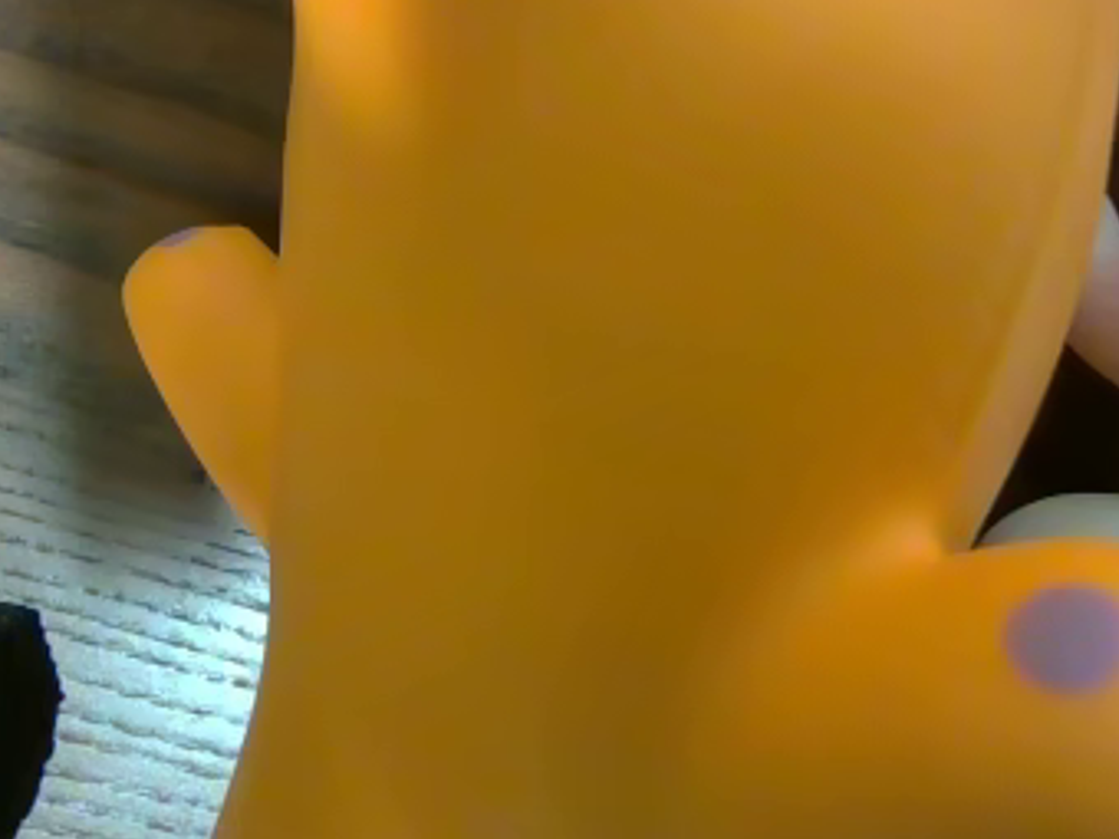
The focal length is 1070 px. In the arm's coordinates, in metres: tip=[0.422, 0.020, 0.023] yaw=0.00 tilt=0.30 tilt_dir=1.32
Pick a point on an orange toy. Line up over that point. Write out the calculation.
Orange toy: at (603, 403)
Spot straight below the gripper: (530, 666)
Error right in the image ≈ 0.004 m
Error up in the image ≈ 0.029 m
Image right, in the arm's axes = (cos(yaw), sin(yaw)) = (cos(0.00), sin(0.00)) = (1.000, 0.000)
Image up, in the arm's axes = (-sin(yaw), cos(yaw)) = (0.000, 1.000)
Move = error right × image right + error up × image up = 0.004 × (1.000, 0.000) + 0.029 × (0.000, 1.000) = (0.004, 0.029) m
Goal = tip + move = (0.422, 0.020) + (0.004, 0.029) = (0.426, 0.049) m
Distance to move = √(0.004² + 0.029²) = 0.029 m
Lined up before the move (within 0.02 m)? 0.029 ≥ 0.02, so no
